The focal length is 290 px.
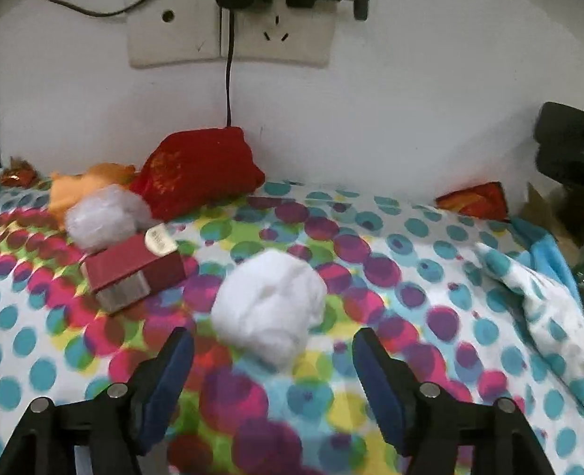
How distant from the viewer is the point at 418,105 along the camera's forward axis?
8.25 inches

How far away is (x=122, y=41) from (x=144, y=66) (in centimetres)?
3.5

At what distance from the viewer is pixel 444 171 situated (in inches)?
9.77

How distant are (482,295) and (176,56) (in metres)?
0.31

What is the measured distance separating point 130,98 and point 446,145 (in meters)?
0.29

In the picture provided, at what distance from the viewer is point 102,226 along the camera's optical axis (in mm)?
163

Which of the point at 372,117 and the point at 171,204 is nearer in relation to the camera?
the point at 171,204

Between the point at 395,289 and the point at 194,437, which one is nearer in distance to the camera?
the point at 194,437

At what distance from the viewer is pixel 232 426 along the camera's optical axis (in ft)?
0.38

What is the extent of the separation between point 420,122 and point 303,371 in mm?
217

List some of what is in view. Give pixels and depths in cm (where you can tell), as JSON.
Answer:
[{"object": "red box", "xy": [133, 268], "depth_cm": 14.7}, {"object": "white sock ball", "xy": [271, 308], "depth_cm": 12.2}, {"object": "orange toy", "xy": [86, 183], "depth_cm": 18.7}, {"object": "socket", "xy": [226, 33], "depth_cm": 17.4}, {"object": "red pouch", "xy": [194, 169], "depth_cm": 20.2}, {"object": "clear-wrapped white ball", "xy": [107, 216]}]

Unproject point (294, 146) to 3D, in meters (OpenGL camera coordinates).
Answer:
(0.003, 0.081, -0.247)

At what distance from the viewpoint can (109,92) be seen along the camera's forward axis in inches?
8.14

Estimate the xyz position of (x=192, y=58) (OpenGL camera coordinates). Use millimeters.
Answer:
(-78, 146, -190)

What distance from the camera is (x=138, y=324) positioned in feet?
0.49

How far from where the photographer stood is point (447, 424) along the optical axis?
0.06 metres

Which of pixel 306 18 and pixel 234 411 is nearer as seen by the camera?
pixel 234 411

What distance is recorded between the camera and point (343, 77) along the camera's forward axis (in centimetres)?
20.1
